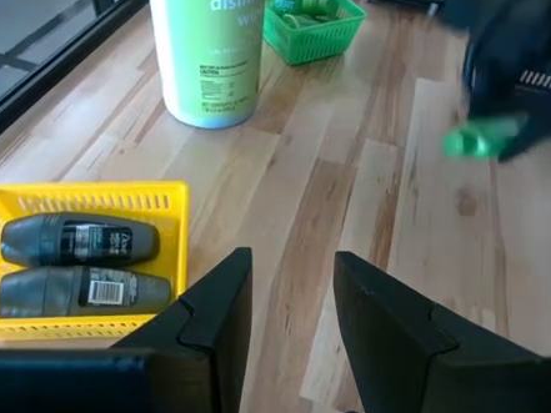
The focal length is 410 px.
distance gripper fingertips→the green bottle located at (477,140), in metres? Roughly is fine. From the end effector fingertips to the green bottle located at (477,140) it is 0.29 m.
Give me the depth of the yellow tray located at (150,202). Use metres. Roughly is fine. The estimated depth of the yellow tray located at (150,202) from the camera is 0.32 m.
Tell me the sideways distance I'd have to cover to line up with the yellow tray located at (150,202). Use metres. Roughly is fine. The left/right displacement of the yellow tray located at (150,202) relative to the tool tip is 0.10 m left.
